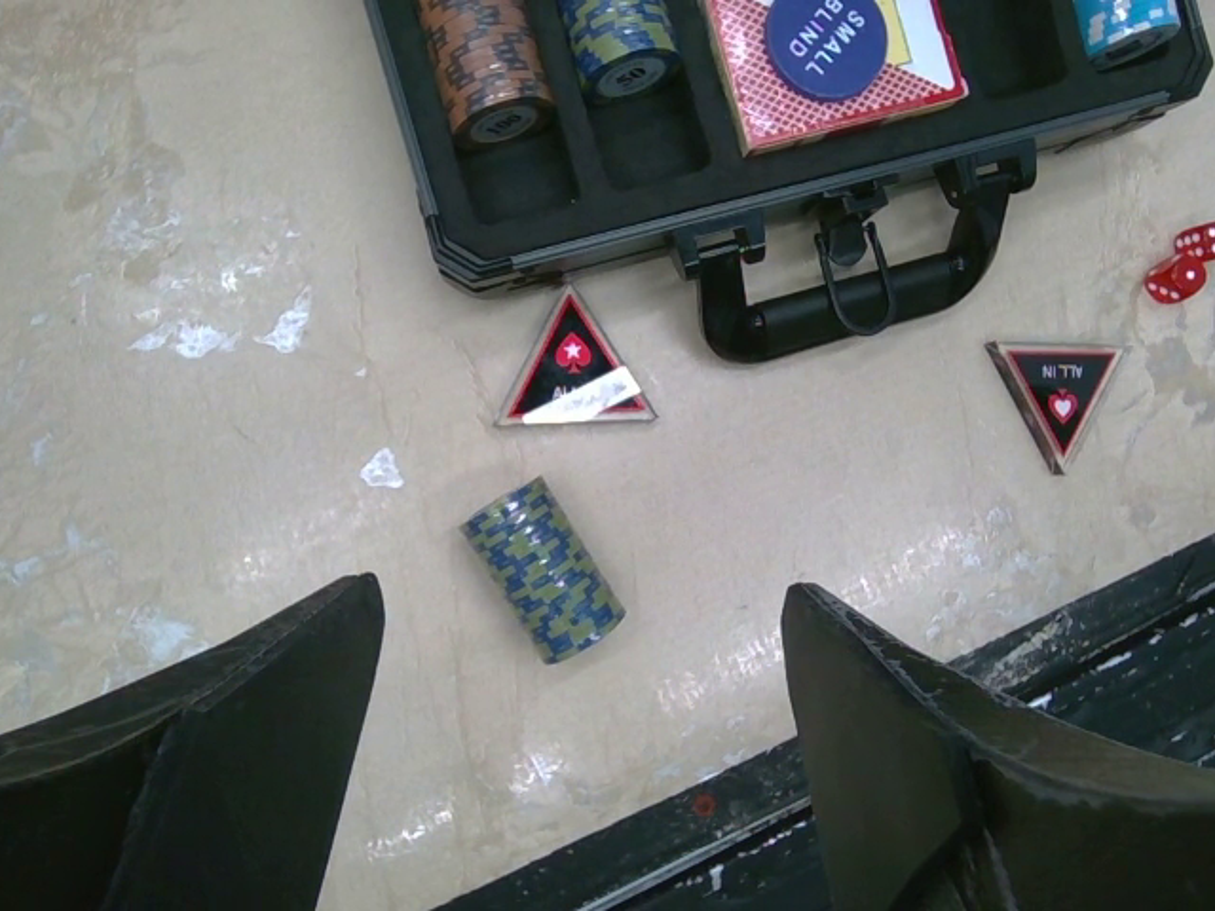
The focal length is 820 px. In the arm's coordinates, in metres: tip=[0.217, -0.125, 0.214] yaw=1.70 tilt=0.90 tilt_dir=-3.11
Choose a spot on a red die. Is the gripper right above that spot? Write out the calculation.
Red die: at (1206, 241)
Where the gripper would land: (545, 546)
Error right in the image ≈ 0.310 m
Error up in the image ≈ 0.143 m
Image right, in the arm's axes = (cos(yaw), sin(yaw)) = (cos(1.70), sin(1.70)) = (-0.129, 0.992)
Image up, in the arm's axes = (-sin(yaw), cos(yaw)) = (-0.992, -0.129)
Move = error right · image right + error up · image up = 0.310 · (-0.129, 0.992) + 0.143 · (-0.992, -0.129) = (-0.182, 0.289) m
Target = tip + move = (0.217, -0.125) + (-0.182, 0.289) = (0.035, 0.164) m
Distance to move = √((-0.182)² + 0.289²) = 0.342 m
Lined up (within 0.02 m)? 0.342 ≥ 0.02, so no
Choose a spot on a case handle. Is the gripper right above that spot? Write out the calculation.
Case handle: at (860, 304)
Where the gripper would land: (545, 546)
Error right in the image ≈ 0.133 m
Error up in the image ≈ 0.103 m
Image right, in the arm's axes = (cos(yaw), sin(yaw)) = (cos(1.70), sin(1.70)) = (-0.129, 0.992)
Image up, in the arm's axes = (-sin(yaw), cos(yaw)) = (-0.992, -0.129)
Move = error right · image right + error up · image up = 0.133 · (-0.129, 0.992) + 0.103 · (-0.992, -0.129) = (-0.119, 0.119) m
Target = tip + move = (0.217, -0.125) + (-0.119, 0.119) = (0.098, -0.006) m
Distance to move = √((-0.119)² + 0.119²) = 0.168 m
Lined up (within 0.02 m)? 0.168 ≥ 0.02, so no
